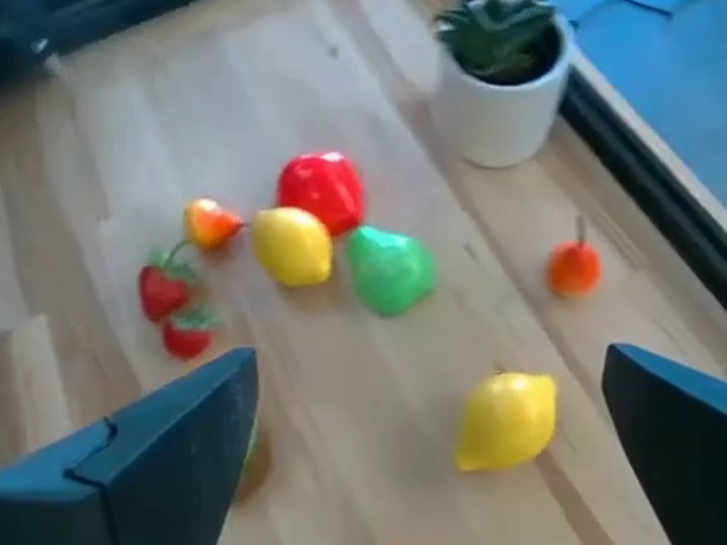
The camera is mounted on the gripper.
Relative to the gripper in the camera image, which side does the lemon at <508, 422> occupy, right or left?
right
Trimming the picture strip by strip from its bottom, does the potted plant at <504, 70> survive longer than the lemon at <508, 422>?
yes
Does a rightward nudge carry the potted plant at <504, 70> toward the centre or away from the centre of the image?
away from the centre
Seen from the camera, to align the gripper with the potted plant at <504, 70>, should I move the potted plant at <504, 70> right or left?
left
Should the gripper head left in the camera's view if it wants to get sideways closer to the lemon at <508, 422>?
no
